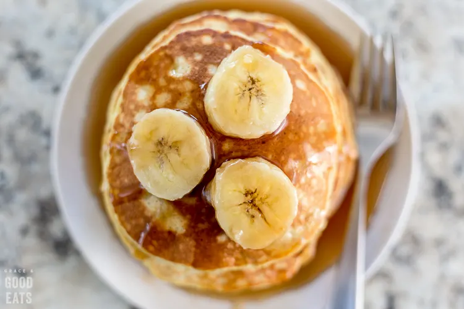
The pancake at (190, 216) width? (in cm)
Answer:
Approximately 10.0 cm.
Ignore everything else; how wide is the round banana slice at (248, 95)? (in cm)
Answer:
Approximately 3.2 cm.
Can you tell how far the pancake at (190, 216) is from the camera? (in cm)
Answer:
Approximately 25.1 cm.
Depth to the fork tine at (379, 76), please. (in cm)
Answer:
Approximately 27.1 cm.
